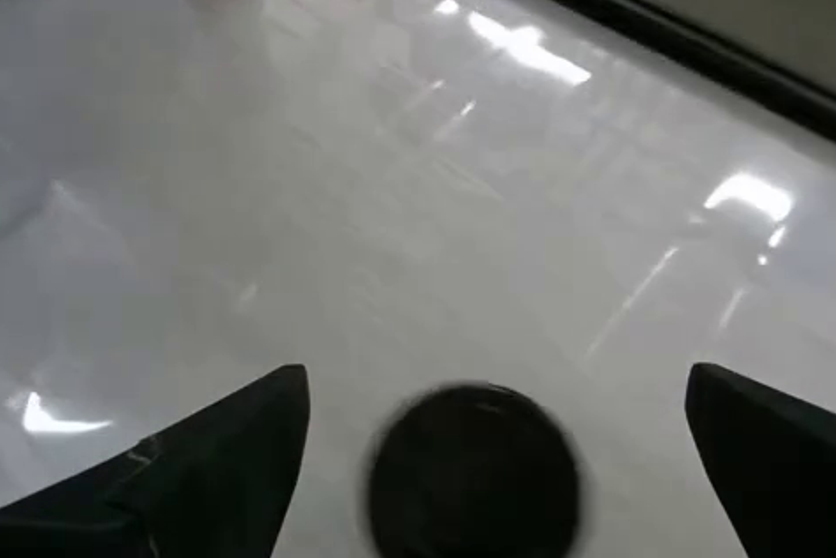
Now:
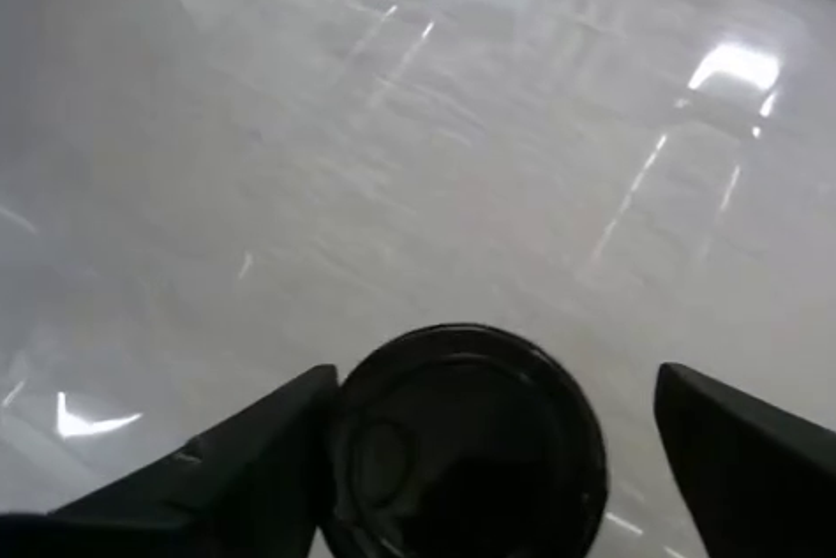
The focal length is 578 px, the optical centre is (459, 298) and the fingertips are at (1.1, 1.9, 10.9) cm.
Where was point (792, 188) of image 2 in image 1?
[787, 316]
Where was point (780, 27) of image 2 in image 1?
[798, 168]
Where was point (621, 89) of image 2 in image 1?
[641, 196]
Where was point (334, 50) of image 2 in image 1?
[379, 110]
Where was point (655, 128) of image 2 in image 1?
[666, 238]
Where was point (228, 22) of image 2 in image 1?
[296, 72]
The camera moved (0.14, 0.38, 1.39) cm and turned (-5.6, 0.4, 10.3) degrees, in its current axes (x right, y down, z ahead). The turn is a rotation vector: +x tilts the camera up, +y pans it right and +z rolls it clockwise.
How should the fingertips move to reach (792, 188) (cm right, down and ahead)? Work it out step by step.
In image 1: (787, 316)
Lens distortion: small
With the camera's turn undone = (787, 316) rotated by (5.6, -0.4, -10.3) degrees = (777, 201)
Disparity in x = 777 − 792 = -15 px
Pixels from centre = 777 − 459 = 318 px
Depth = (focal length × move right − pixels from centre × move ahead) ÷ disparity = (578 × 0.14 − 318 × 1.39) ÷ (-15) = (80.92 − 442.02) ÷ (-15) = -361.1 ÷ (-15) = 24.1 cm
Right of the camera ≈ 14.1 cm
Down from the camera ≈ -4.7 cm
From the fingertips = (right, down, depth) − fingertips = (14.1, -4.7, 24.1) − (1.1, 1.9, 10.9) = (13.0, -6.6, 13.2) cm
Between the fingers? no
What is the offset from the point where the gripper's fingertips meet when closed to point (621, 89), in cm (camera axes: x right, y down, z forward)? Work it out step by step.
In image 1: (641, 196)
Lens distortion: small, but the point shifts too little to triangulate reliably
Depth by eye ≈ 26.0 cm
Right of the camera = (x − centre x) × depth ÷ focal length = (621 − 459) × 26.0 ÷ 578 = 7.3 cm
Down from the camera = (y − centre y) × depth ÷ focal length = (89 − 298) × 26.0 ÷ 578 = -9.4 cm
From the fingertips = (right, down, depth) − fingertips = (7.3, -9.4, 26.0) − (1.1, 1.9, 10.9) = (6.2, -11.3, 15.1) cm
Between the fingers? no
